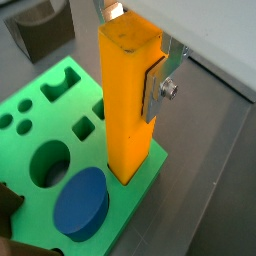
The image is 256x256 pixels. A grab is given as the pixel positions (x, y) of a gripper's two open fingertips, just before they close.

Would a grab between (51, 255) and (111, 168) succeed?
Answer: Yes

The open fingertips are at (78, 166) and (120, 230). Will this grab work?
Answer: Yes

